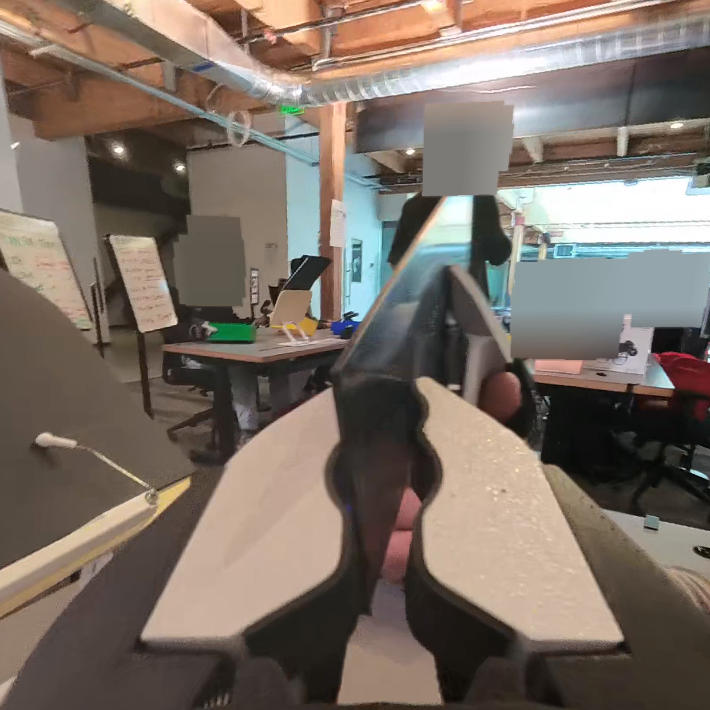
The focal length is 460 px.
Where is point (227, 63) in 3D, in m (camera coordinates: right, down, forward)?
(-0.954, -2.167, 3.995)

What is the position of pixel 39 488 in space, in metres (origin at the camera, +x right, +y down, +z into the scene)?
(-0.224, 0.099, 0.332)

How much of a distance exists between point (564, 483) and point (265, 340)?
3.151 m

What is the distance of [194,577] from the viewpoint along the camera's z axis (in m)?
0.068

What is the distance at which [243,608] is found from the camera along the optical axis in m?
0.063

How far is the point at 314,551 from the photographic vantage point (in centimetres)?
7.2

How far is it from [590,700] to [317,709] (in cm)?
3.3

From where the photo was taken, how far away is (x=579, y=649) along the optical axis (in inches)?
2.15

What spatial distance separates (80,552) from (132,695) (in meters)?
0.316

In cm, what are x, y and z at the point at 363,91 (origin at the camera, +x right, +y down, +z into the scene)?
(9.6, -214.6, 426.4)

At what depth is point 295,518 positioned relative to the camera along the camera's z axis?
0.258ft

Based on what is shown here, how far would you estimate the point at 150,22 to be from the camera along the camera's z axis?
3403mm

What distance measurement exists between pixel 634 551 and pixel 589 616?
17 millimetres

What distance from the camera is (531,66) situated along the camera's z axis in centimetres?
362.4

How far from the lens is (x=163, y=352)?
3097 mm

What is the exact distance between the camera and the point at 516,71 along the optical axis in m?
3.687
